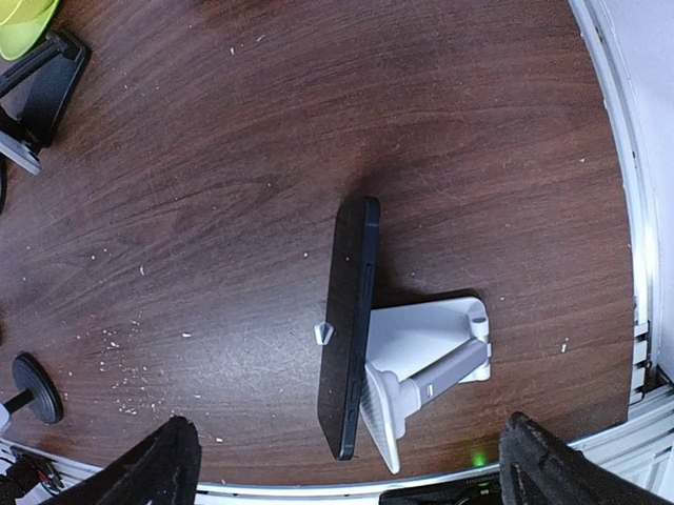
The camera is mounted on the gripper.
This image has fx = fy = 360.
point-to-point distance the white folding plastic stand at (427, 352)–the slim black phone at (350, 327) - 90 millimetres.
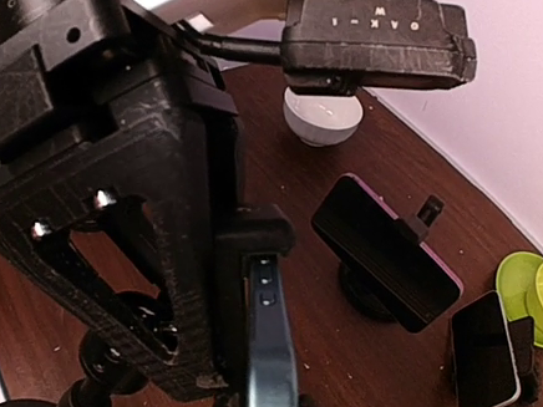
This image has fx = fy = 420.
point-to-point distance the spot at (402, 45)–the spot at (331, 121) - 537 millimetres.
